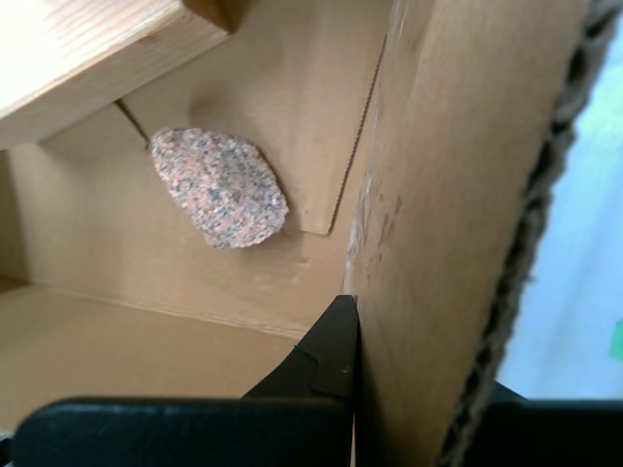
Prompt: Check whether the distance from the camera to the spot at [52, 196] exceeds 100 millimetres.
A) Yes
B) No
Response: A

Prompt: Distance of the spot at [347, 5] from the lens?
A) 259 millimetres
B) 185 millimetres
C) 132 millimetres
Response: B

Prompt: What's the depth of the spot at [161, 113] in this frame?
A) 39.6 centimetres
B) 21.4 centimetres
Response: B

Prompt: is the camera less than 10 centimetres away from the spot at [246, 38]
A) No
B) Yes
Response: A

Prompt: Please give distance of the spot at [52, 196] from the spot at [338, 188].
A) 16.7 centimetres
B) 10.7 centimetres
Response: A

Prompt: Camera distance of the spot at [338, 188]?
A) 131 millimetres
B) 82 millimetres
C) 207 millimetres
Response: C

